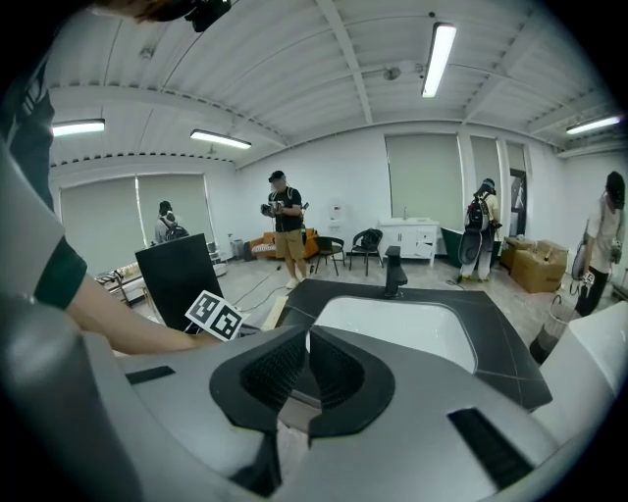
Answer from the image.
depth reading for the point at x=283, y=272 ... 285 centimeters
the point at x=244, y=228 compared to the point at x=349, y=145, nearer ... The point at x=349, y=145
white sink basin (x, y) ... x=392, y=328
